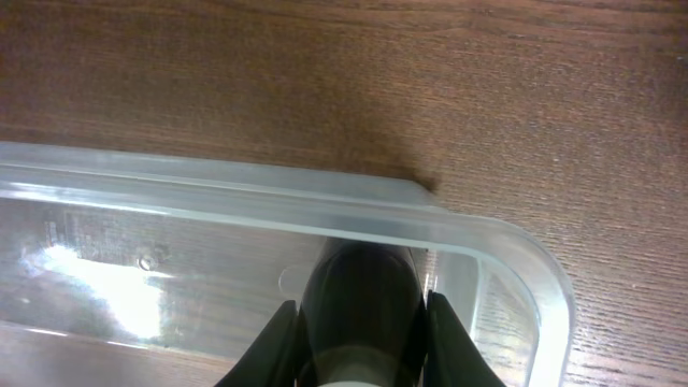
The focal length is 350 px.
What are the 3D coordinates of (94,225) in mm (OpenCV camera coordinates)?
(-136, 18, 190)

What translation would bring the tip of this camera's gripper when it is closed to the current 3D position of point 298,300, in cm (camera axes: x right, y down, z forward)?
(-2.2, 2.2, 8.9)

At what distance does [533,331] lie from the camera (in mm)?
170

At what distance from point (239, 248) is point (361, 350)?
12.6cm

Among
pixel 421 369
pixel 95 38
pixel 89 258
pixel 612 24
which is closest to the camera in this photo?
pixel 421 369

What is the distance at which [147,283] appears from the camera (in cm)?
19.4

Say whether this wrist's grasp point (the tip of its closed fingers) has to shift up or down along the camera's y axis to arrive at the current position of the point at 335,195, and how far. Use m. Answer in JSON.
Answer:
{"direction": "up", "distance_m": 0.034}

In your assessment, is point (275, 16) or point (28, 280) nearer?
point (275, 16)

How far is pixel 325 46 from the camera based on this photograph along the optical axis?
155 mm

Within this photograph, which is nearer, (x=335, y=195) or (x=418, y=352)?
(x=418, y=352)

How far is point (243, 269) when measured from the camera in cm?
18.4

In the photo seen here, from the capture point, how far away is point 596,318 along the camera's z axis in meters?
0.17

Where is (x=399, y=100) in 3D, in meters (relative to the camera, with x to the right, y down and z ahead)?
(0.026, -0.041, 0.156)

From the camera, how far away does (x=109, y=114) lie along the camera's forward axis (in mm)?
175

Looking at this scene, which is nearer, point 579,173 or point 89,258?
point 579,173

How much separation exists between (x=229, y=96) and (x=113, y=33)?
0.06 m

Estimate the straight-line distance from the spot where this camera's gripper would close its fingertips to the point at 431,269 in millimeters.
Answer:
84

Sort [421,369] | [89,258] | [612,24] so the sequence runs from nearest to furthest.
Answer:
[421,369] < [612,24] < [89,258]

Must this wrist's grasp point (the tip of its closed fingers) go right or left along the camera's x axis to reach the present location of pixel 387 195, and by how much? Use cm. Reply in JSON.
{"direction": "right", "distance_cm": 2.1}

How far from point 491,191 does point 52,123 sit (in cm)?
22.4

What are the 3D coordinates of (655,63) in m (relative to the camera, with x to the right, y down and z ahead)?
(0.128, -0.052, 0.141)

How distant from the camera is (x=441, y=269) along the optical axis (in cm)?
16.7

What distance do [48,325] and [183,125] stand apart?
0.16 metres

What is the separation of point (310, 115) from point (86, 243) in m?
0.15

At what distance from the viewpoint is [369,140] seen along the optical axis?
0.530 ft

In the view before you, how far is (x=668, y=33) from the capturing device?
13.8 centimetres
